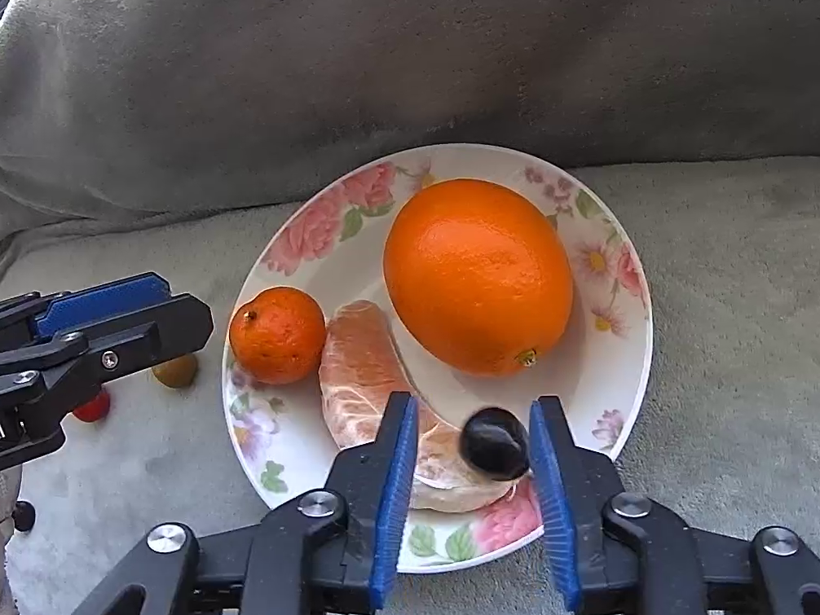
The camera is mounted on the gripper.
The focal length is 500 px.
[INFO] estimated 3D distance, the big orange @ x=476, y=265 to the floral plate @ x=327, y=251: 10.2 cm.
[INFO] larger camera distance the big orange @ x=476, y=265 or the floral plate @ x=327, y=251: The floral plate.
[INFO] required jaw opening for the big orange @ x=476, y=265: 7.2 cm.
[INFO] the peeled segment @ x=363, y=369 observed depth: 19.6 cm.
